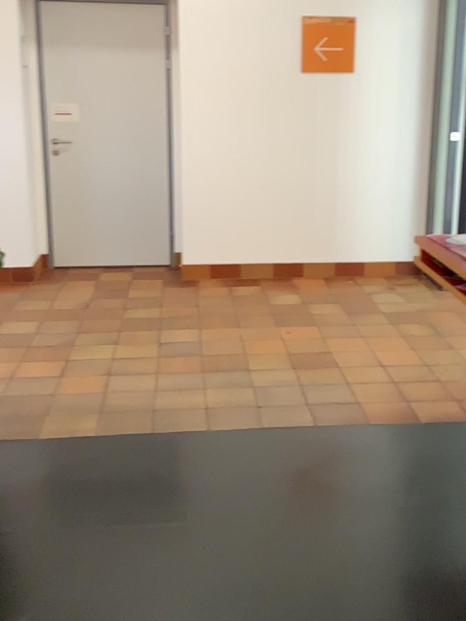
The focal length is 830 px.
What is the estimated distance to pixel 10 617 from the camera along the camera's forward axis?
2.56m

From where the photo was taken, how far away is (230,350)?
4.80 meters

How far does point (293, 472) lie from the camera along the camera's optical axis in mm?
3394

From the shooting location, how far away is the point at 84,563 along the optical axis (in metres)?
2.82

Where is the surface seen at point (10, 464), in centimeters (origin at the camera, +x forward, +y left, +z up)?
(347, 89, -62)

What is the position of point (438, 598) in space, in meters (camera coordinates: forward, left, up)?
(2.60, -0.63, -0.88)

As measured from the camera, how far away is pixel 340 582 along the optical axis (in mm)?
2685

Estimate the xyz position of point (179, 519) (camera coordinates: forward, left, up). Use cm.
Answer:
(306, 19, -74)

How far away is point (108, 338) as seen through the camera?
196 inches

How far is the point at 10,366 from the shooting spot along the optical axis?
178 inches

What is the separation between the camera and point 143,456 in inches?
140

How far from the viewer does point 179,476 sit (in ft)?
11.1
